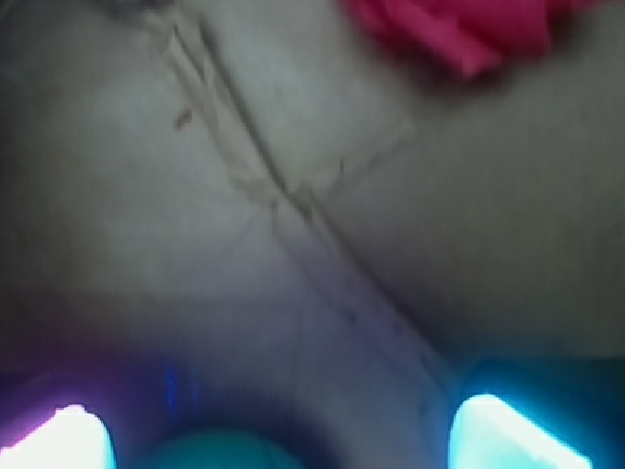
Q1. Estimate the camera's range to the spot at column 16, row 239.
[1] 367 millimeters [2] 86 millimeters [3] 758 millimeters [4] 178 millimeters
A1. 2

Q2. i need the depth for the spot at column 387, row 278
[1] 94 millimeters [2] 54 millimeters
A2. 1

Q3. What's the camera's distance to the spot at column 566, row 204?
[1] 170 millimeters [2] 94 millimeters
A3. 2

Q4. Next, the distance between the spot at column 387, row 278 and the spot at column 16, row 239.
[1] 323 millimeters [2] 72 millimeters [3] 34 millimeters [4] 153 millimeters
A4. 2

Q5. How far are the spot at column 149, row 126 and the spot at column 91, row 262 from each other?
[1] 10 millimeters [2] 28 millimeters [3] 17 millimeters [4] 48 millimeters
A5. 2

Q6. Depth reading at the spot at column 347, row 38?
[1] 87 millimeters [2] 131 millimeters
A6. 1

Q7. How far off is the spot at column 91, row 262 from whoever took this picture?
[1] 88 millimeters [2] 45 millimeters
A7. 1

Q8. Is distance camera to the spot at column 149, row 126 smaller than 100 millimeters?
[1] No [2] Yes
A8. 2

